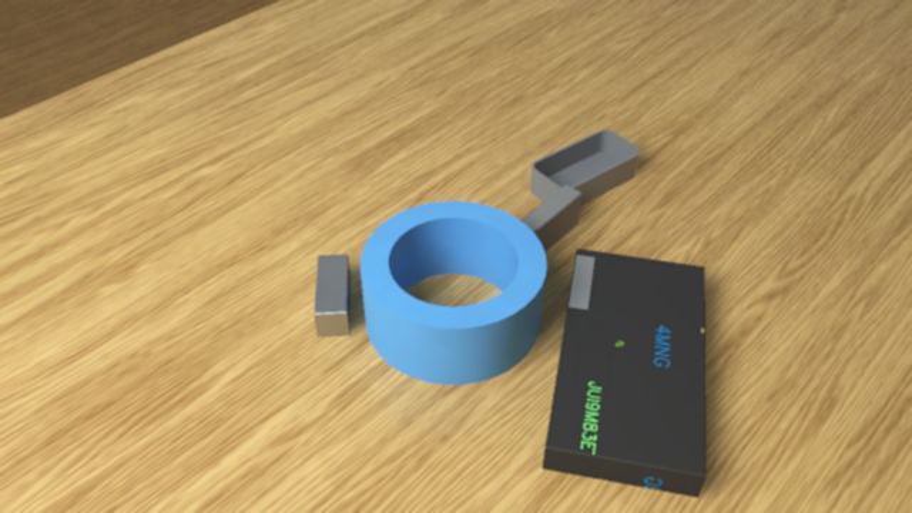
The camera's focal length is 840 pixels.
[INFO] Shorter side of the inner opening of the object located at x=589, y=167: 3.6 centimetres
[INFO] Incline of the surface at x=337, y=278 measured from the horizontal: 0°
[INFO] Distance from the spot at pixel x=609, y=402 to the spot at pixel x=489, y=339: 7.2 centimetres
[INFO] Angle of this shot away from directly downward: 47°
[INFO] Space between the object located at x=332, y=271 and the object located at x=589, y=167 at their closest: 15.2 centimetres
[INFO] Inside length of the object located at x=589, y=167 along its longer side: 7.6 centimetres
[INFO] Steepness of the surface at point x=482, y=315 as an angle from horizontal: 0°
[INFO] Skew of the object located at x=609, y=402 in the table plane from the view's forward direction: 12°
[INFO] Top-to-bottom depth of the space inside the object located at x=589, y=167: 1.9 centimetres
